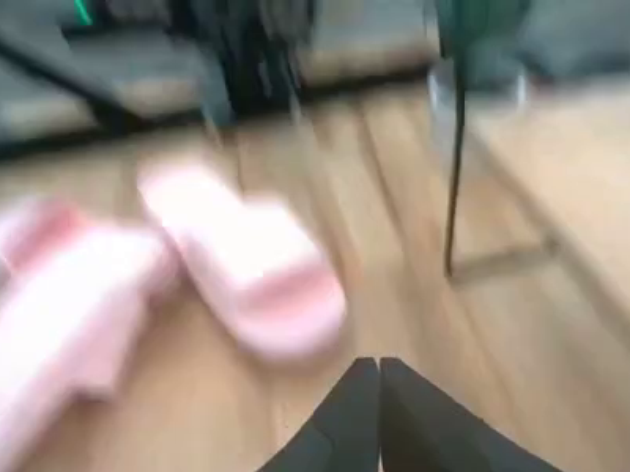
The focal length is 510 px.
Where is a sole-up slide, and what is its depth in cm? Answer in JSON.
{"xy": [260, 268], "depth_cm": 36.5}
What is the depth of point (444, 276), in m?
0.43
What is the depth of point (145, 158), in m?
0.63
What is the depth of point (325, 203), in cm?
52.1
